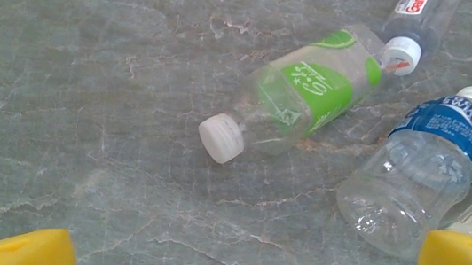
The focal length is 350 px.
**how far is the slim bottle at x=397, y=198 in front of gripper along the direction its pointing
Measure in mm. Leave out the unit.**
107

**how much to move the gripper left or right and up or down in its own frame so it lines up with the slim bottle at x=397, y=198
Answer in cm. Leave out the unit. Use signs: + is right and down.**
(+9.5, +6.9)

